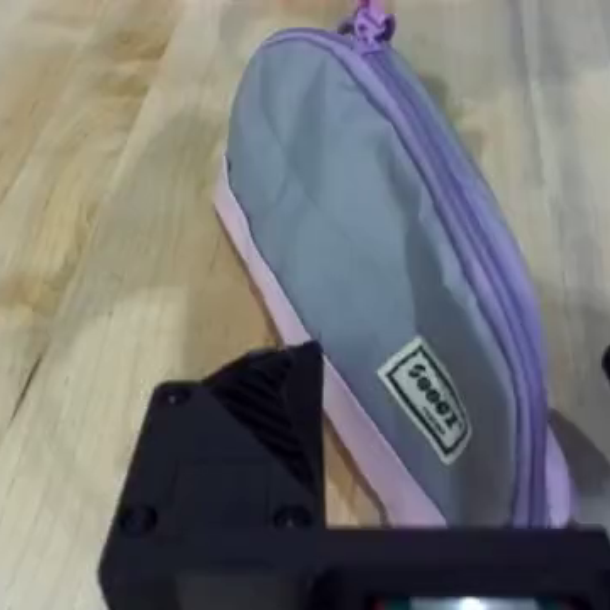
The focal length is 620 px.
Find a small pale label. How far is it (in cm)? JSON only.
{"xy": [415, 375], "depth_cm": 20.5}
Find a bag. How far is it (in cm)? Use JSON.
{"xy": [358, 210], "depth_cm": 22.1}
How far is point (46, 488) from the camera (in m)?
0.23
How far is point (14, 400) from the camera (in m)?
0.25
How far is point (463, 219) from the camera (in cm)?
20.0
